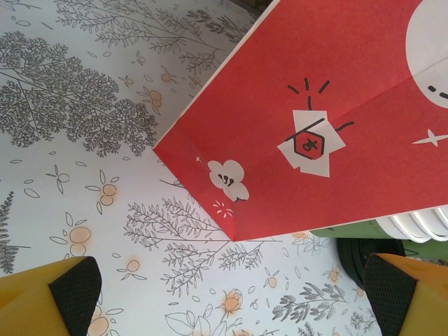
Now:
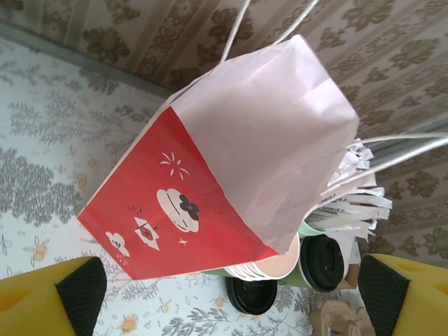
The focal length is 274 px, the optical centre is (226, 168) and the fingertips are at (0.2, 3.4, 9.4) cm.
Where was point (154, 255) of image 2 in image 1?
[309, 189]
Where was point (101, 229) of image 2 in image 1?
[199, 160]
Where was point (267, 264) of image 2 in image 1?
out of view
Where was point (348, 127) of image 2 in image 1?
out of view
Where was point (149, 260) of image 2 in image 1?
[290, 201]
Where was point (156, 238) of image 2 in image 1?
[333, 150]
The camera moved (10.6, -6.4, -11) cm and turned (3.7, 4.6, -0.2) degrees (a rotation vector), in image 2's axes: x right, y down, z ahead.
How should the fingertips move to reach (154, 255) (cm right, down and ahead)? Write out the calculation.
In image 1: (309, 189)
Lens distortion: small
Corrected for the turn = (309, 189) rotated by (-3.7, -4.6, 0.2) degrees = (286, 207)
Disparity in x = 286 − 154 = 132 px
Pixels from centre = 286 − 226 = 60 px
Depth = (focal length × move right − pixels from centre × move ahead) ÷ disparity = (274 × 10.6 − 60 × (-11)) ÷ 132 = (2904.4 − (-660)) ÷ 132 = 3564.4 ÷ 132 = 27.0 cm
Right of the camera ≈ -7.2 cm
Down from the camera ≈ 8.7 cm
From the fingertips = (right, down, depth) − fingertips = (-7.2, 8.7, 27.0) − (0.2, 3.4, 9.4) = (-7.4, 5.3, 17.6) cm
Between the fingers? no
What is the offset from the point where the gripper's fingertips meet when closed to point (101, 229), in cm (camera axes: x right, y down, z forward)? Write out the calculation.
In image 1: (199, 160)
Lens distortion: small
Corrected for the turn = (199, 160) rotated by (-3.7, -4.6, 0.2) degrees = (177, 178)
Disparity in x = 177 − 101 = 76 px
Pixels from centre = 177 − 226 = -49 px
Depth = (focal length × move right − pixels from centre × move ahead) ÷ disparity = (274 × 10.6 − (-49) × (-11)) ÷ 76 = (2904.4 − 539) ÷ 76 = 2365.4 ÷ 76 = 31.1 cm
Right of the camera = (x − centre x) × depth ÷ focal length = (101 − 226) × 31.1 ÷ 274 = -14.2 cm
Down from the camera = (y − centre y) × depth ÷ focal length = (229 − 168) × 31.1 ÷ 274 = 6.9 cm
From the fingertips = (right, down, depth) − fingertips = (-14.2, 6.9, 31.1) − (0.2, 3.4, 9.4) = (-14.4, 3.5, 21.7) cm
Between the fingers? no
